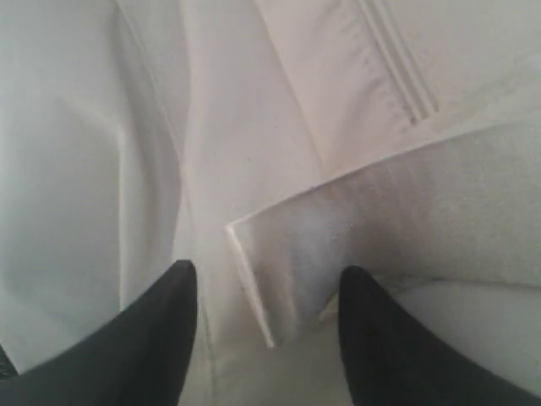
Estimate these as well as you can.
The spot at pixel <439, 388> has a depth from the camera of 6.5 centimetres.
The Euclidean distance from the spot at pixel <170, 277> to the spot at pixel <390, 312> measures 5.2 centimetres.
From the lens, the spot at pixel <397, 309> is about 9.3 centimetres away.
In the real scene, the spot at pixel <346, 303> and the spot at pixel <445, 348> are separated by 3.3 centimetres, point to point.
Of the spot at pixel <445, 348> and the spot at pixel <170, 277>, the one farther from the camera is the spot at pixel <170, 277>.
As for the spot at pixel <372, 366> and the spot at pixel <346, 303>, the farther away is the spot at pixel <346, 303>.
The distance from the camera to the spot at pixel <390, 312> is 9.1 centimetres.
